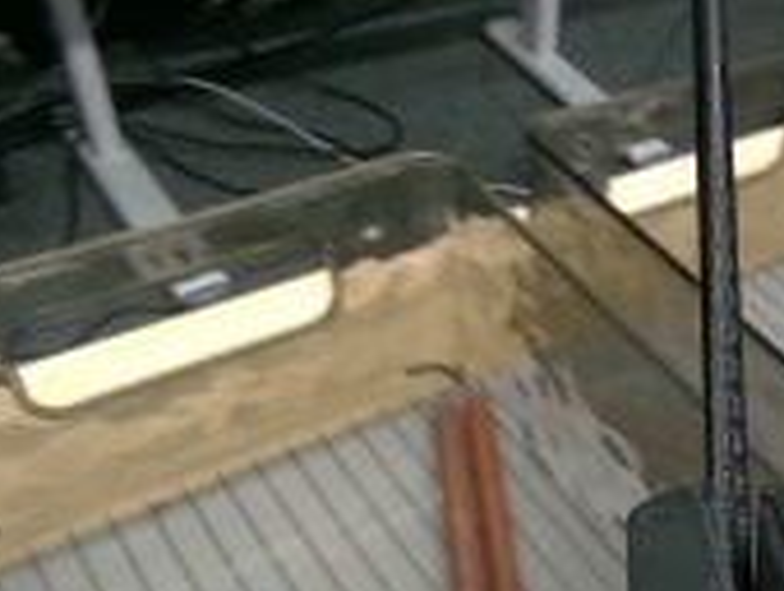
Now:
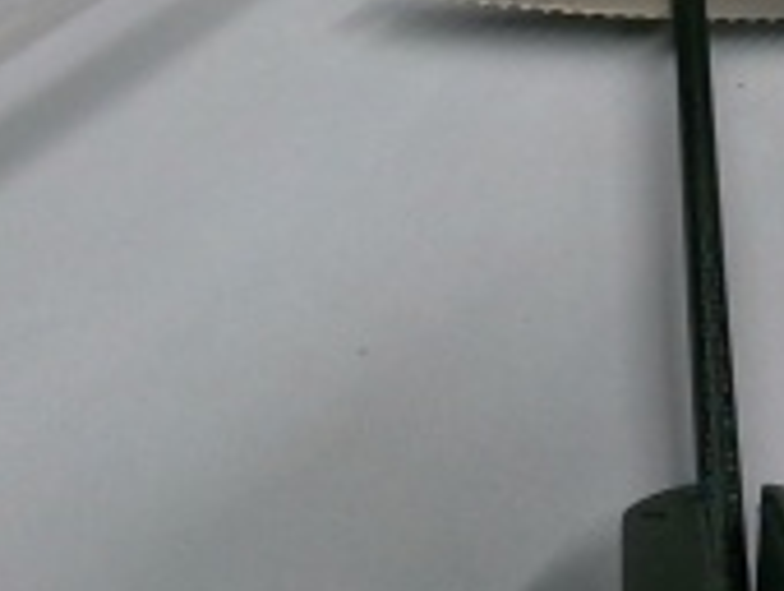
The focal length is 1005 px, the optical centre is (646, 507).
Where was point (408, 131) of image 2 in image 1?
out of view
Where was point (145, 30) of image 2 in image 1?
out of view
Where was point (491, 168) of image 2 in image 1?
out of view
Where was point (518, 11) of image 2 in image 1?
out of view
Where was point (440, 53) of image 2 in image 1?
out of view
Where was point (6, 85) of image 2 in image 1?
out of view
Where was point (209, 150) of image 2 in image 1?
out of view
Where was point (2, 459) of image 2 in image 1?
out of view
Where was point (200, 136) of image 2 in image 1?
out of view
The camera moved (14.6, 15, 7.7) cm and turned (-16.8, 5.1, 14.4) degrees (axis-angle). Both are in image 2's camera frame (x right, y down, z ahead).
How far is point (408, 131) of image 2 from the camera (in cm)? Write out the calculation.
Match in image 1: out of view, so can't triangulate
Estimated depth ~ 14.2 cm
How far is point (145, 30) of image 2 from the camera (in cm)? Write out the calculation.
Match in image 1: out of view, so can't triangulate
Estimated depth ~ 14.6 cm
